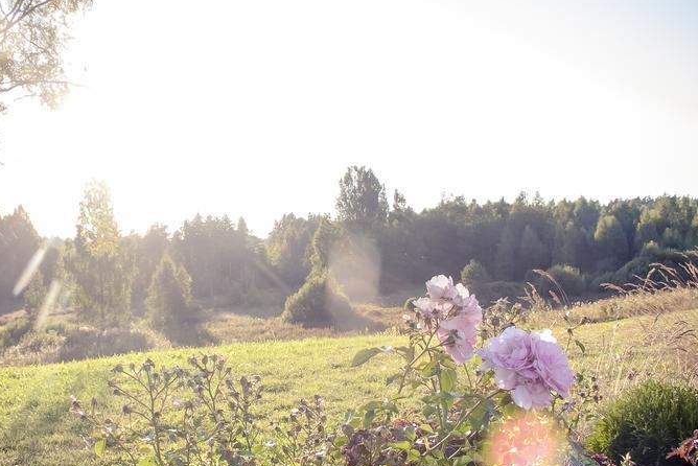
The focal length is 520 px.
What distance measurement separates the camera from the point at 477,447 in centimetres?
211

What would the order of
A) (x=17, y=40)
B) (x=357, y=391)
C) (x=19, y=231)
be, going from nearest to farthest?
(x=357, y=391)
(x=17, y=40)
(x=19, y=231)

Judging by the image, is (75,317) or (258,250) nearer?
(75,317)

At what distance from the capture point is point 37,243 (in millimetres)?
45488

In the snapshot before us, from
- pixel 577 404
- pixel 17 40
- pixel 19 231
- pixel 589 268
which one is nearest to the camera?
pixel 577 404

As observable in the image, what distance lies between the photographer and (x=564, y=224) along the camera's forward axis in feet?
132

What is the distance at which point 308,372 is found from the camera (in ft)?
23.1

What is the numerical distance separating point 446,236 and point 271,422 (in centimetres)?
3719

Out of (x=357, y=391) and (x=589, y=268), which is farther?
(x=589, y=268)

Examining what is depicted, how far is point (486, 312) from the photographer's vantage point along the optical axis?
9.09 feet

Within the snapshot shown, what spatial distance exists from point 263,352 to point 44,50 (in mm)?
7763

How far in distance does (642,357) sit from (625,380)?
285 centimetres

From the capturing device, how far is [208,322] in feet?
78.7

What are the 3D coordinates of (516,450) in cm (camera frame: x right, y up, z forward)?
(54, -71, 172)

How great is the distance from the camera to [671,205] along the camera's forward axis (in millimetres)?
39909

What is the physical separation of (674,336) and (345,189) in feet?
127

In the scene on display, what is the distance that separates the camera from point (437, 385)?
2.23 meters

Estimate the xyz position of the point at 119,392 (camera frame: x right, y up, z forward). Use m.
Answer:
(-0.80, -0.55, 1.72)

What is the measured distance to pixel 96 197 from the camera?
1976 centimetres

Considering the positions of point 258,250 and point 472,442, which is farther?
point 258,250

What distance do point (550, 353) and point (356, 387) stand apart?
4.83 metres

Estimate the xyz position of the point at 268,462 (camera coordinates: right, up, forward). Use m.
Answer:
(-0.63, -1.76, 3.87)

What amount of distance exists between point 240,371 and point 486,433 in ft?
17.8
